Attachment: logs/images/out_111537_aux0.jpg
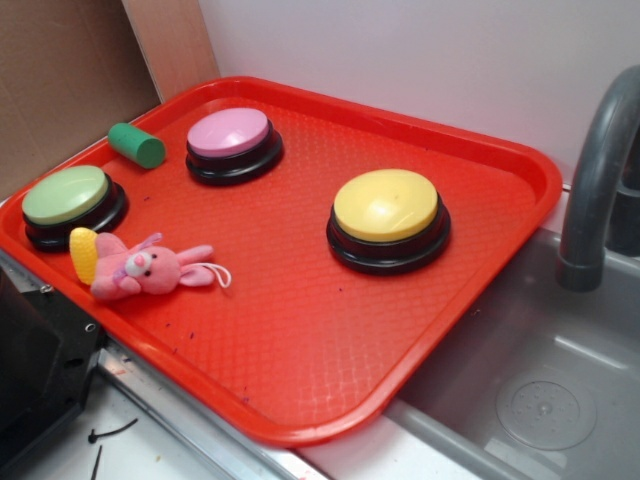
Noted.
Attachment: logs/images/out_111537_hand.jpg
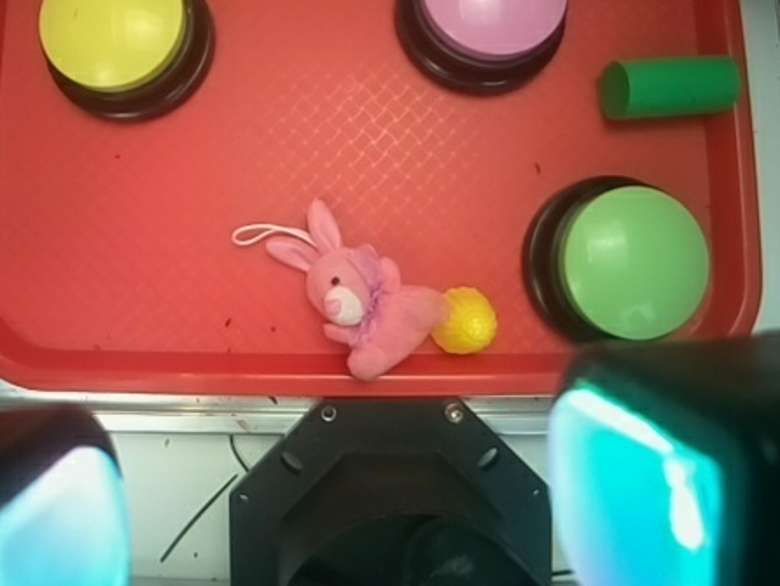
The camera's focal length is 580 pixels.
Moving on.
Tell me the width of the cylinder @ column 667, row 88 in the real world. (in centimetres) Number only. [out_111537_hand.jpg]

2.9

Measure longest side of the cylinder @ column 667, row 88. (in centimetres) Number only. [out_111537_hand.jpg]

7.0

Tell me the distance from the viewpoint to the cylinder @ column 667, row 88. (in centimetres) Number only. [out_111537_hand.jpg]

27.6

